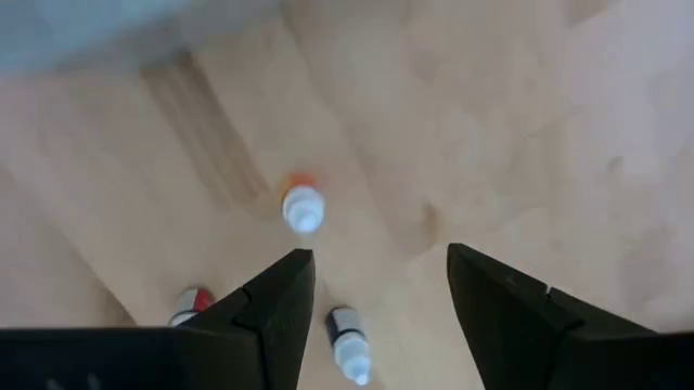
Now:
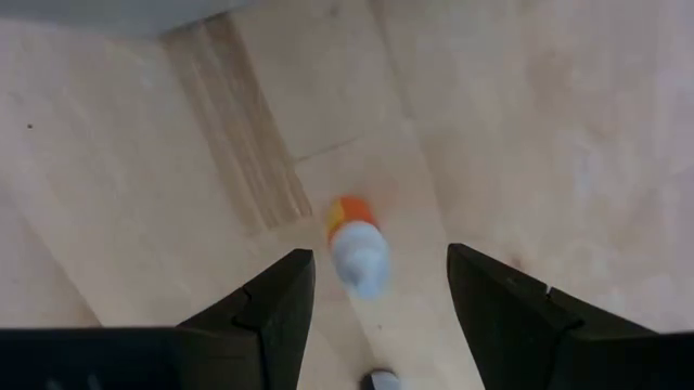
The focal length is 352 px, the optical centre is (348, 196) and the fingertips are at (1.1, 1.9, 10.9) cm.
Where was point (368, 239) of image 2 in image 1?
[310, 198]
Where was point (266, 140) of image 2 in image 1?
[228, 138]
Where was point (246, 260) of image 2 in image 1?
[223, 231]
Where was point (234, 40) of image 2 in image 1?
[195, 68]
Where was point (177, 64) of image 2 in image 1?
[154, 90]
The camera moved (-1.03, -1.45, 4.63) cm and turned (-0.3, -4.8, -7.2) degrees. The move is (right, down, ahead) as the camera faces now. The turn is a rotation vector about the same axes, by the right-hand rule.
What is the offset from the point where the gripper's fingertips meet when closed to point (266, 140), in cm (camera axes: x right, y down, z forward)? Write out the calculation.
In image 1: (228, 138)
Lens distortion: small
Without the rotation = (228, 138) rotated by (0.3, 4.8, 7.2) degrees = (268, 125)
Disparity in y = 125 - 140 = -15 px
Pixels from centre = 125 - 196 = -71 px
Depth = (focal length * move down - pixels from centre * move ahead) / disparity = (352 * (-1.45) - (-71) * 4.63) / (-15) = (-510.4 - (-328.73)) / (-15) = -181.67 / (-15) = 12.1 cm
Right of the camera = (x - centre x) * depth / focal length = (266 - 348) * 12.1 / 352 = -2.8 cm
Down from the camera = (y - centre y) * depth / focal length = (140 - 196) * 12.1 / 352 = -1.9 cm
From the fingertips = (right, down, depth) - fingertips = (-2.8, -1.9, 12.1) - (1.1, 1.9, 10.9) = (-3.9, -3.8, 1.2) cm
Between the fingers? no
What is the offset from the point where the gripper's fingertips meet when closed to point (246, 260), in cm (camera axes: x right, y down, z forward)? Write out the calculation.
In image 1: (223, 231)
Lens distortion: small
Without the rotation = (223, 231) rotated by (0.3, 4.8, 7.2) degrees = (252, 215)
Disparity in y = 215 - 260 = -45 px
Pixels from centre = 215 - 196 = 19 px
Depth = (focal length * move down - pixels from centre * move ahead) / disparity = (352 * (-1.45) - 19 * 4.63) / (-45) = (-510.4 - 87.97) / (-45) = -598.37 / (-45) = 13.3 cm
Right of the camera = (x - centre x) * depth / focal length = (246 - 348) * 13.3 / 352 = -3.9 cm
Down from the camera = (y - centre y) * depth / focal length = (260 - 196) * 13.3 / 352 = 2.4 cm
From the fingertips = (right, down, depth) - fingertips = (-3.9, 2.4, 13.3) - (1.1, 1.9, 10.9) = (-5.0, 0.5, 2.4) cm
Between the fingers? no
